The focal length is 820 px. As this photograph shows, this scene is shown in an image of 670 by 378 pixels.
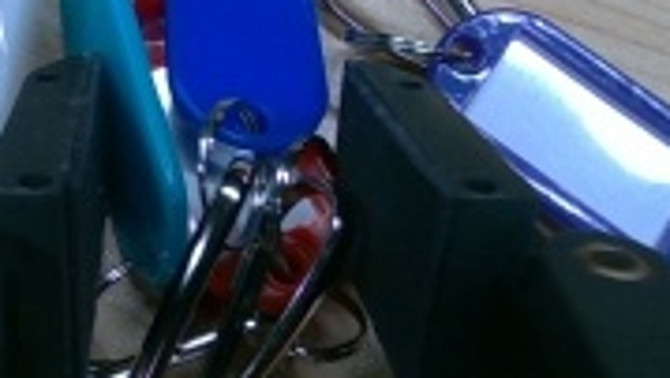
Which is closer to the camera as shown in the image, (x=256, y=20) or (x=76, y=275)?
(x=76, y=275)

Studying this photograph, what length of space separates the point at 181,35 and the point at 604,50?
66 mm

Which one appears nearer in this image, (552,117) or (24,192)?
(24,192)

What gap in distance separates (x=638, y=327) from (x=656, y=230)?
0.053 metres

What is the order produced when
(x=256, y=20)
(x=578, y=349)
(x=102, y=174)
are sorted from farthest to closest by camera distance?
1. (x=256, y=20)
2. (x=102, y=174)
3. (x=578, y=349)

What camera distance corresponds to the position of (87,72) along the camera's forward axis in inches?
3.37

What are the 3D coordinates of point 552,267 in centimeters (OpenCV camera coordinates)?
(1.6, 0.6, 6.8)

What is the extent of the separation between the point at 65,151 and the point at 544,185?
0.063 m

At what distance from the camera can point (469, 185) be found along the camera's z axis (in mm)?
73

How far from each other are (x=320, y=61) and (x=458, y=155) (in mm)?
33

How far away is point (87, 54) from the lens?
93mm

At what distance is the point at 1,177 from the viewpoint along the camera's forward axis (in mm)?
67

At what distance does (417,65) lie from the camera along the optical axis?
12.3 cm

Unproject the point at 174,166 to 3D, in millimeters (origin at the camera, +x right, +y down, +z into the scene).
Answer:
(-19, -3, 93)

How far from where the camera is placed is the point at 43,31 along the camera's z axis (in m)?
0.113

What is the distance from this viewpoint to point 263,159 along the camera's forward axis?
0.096m

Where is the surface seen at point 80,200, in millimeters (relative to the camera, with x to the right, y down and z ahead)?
(-23, 1, 70)

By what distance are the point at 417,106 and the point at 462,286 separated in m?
0.020

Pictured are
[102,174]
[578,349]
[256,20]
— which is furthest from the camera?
[256,20]

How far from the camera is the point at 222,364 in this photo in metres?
0.096

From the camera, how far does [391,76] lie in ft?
0.301

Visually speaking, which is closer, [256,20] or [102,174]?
[102,174]

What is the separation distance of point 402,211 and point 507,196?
0.011m
